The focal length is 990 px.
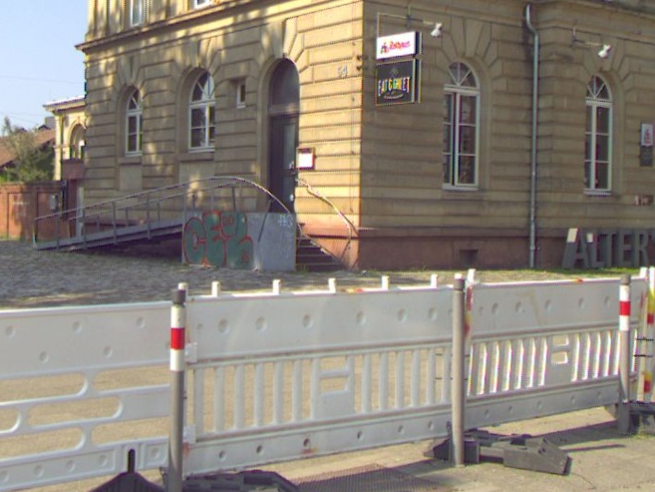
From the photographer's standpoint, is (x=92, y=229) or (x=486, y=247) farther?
(x=92, y=229)

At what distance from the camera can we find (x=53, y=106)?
4220 cm

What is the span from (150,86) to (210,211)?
21.4 feet

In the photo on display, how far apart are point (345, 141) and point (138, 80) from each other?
8.66 metres

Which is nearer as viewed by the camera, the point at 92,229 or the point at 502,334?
the point at 502,334

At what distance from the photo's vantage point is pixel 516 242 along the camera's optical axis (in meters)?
22.9

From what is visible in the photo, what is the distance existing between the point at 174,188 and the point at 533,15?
9419 millimetres

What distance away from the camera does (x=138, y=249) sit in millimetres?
25335

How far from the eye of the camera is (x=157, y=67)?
84.4 ft

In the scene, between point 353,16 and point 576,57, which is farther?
point 576,57

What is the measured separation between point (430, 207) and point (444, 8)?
157 inches

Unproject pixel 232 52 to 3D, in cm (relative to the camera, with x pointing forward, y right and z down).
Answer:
(2315, -223, -438)

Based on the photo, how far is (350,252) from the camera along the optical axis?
20.1 meters

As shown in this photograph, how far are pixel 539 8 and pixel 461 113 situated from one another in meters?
3.17

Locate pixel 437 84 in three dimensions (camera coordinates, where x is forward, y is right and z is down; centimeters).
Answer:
(2112, 220, -323)

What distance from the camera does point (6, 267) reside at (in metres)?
20.3

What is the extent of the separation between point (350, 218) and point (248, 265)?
7.34 feet

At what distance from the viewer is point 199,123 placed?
25017 mm

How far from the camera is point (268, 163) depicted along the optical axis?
74.0 ft

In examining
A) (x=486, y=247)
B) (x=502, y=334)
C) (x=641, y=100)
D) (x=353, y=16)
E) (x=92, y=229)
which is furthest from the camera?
(x=92, y=229)

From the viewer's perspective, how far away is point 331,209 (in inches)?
814

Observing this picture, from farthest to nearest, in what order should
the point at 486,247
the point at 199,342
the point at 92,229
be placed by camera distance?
the point at 92,229 → the point at 486,247 → the point at 199,342

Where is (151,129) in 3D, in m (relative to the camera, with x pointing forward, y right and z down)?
(26.07, -4.73, -3.00)
